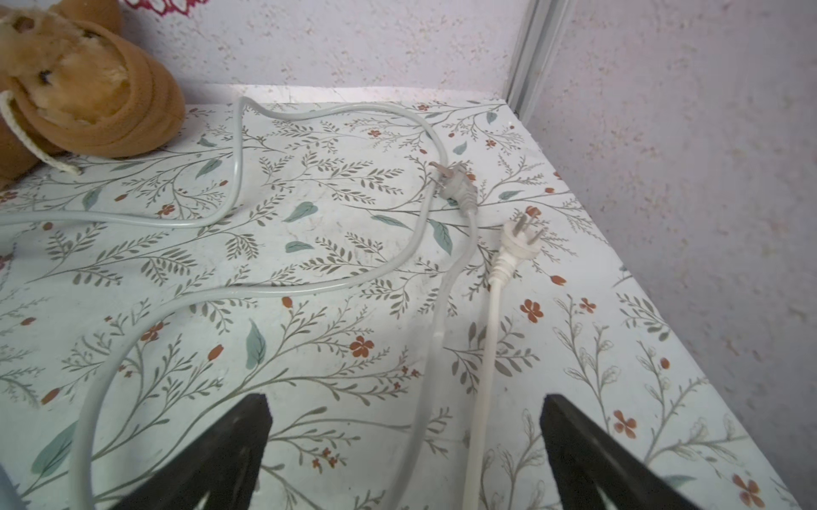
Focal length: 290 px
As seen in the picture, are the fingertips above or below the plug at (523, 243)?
In the picture, the fingertips are below the plug at (523, 243).
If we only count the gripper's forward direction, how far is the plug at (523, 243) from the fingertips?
About 13.5 cm along the axis.
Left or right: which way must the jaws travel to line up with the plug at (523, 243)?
Looks like right.
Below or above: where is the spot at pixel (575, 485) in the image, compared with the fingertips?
The spot at pixel (575, 485) appears below the fingertips in the image.
